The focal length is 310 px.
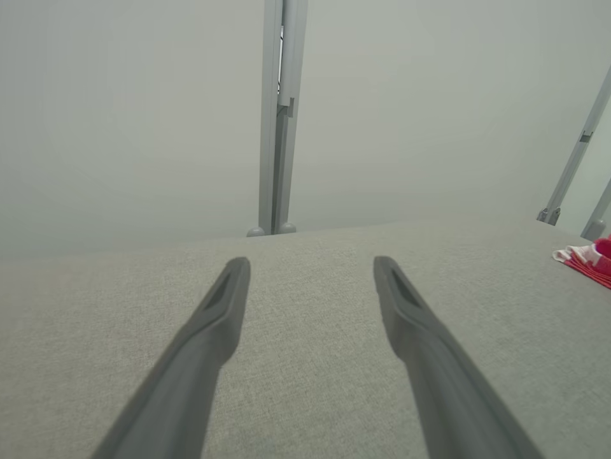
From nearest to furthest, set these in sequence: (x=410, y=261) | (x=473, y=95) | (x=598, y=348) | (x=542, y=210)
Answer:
1. (x=598, y=348)
2. (x=410, y=261)
3. (x=473, y=95)
4. (x=542, y=210)

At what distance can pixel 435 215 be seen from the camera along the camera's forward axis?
834 mm

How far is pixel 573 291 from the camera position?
12.11 inches

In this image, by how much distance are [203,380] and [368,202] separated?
70.0 cm

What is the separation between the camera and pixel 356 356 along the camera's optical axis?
0.201m

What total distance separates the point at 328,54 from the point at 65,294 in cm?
54.3

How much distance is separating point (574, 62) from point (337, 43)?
689 mm

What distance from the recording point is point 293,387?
0.575ft

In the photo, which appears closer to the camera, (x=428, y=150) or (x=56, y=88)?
(x=56, y=88)

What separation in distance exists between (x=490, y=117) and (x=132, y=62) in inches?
30.30

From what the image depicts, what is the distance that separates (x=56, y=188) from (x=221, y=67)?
0.319 metres

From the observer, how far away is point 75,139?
1.555ft

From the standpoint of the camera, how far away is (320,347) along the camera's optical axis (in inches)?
8.08

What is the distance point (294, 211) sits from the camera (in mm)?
681

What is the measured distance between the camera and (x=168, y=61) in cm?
48.2

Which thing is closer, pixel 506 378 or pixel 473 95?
pixel 506 378

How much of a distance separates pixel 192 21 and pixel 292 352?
19.70 inches

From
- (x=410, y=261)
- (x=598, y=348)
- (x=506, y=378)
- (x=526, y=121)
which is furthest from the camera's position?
(x=526, y=121)

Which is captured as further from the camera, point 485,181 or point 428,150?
point 485,181

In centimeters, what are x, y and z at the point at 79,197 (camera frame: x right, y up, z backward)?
(-36.1, 5.0, -50.7)

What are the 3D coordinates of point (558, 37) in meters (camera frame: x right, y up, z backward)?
(0.619, 0.472, -0.733)

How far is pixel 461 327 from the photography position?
0.777 feet

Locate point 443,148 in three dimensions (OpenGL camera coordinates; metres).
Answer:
(0.335, 0.196, -0.750)
